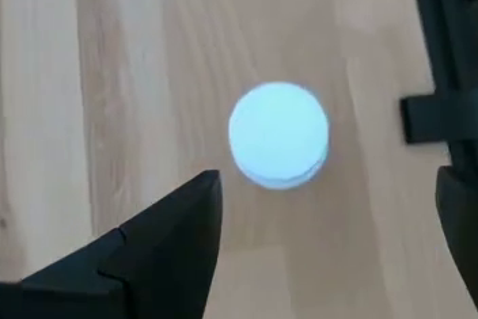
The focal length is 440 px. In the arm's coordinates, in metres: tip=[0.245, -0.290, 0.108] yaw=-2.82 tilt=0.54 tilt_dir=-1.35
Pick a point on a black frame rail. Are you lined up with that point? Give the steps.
Black frame rail: at (432, 18)
Where the gripper would land: (307, 184)
Offset right in the picture ≈ 0.077 m
Offset up in the picture ≈ 0.090 m
Picture right, in the arm's axes = (cos(yaw), sin(yaw)) = (cos(-2.82), sin(-2.82)) = (-0.949, -0.316)
Picture up, in the arm's axes = (-sin(yaw), cos(yaw)) = (0.316, -0.949)
Move = offset right * picture right + offset up * picture up = 0.077 * (-0.949, -0.316) + 0.090 * (0.316, -0.949) = (-0.045, -0.110) m
New position = tip + move = (0.245, -0.290) + (-0.045, -0.110) = (0.200, -0.400) m
Length of the move = sqrt((-0.045)^2 + (-0.110)^2) = 0.119 m
Lined up (within 0.02 m)? 0.119 >= 0.02, so no
